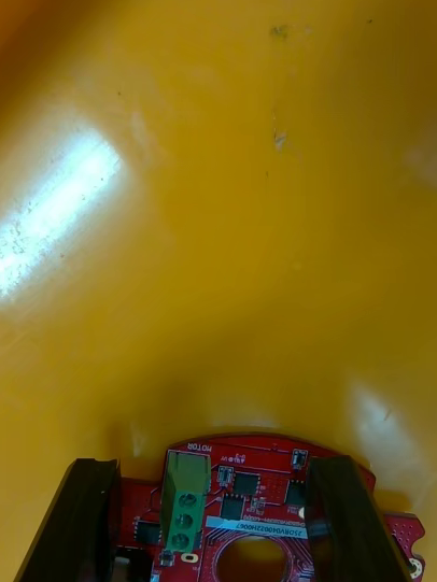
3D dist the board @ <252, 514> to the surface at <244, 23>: 11 centimeters.
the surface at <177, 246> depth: 9 centimeters.
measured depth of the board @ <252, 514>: 11 centimeters.
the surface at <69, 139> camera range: 8 centimeters.
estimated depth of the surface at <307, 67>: 8 centimeters.
